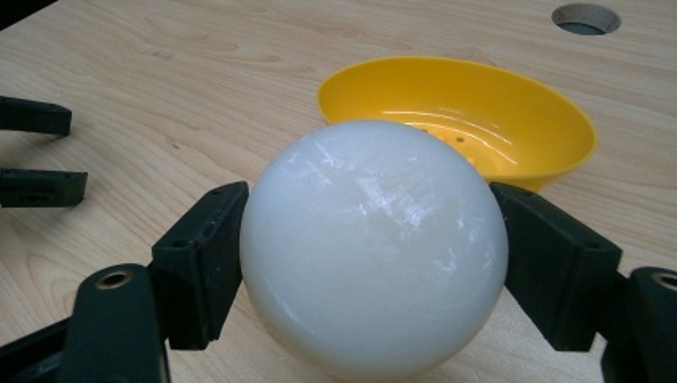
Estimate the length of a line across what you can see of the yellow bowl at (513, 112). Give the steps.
Physical size ≈ 12.2 cm
Edges: (342, 69), (587, 157)
Apparent size = √((587 - 342)² + (157 - 69)²) = 260 px
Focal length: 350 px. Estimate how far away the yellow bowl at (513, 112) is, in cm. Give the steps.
Distance from the camera = focal length · physical size / apparent size = 350 · 12.2 / 260 = 16.4 cm
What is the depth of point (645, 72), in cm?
24.2
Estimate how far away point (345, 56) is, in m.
0.29
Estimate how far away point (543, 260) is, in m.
0.08
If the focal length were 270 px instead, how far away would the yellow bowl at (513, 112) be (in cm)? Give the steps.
Distance from the camera = focal length · physical size / apparent size = 270 · 12.2 / 260 = 12.7 cm
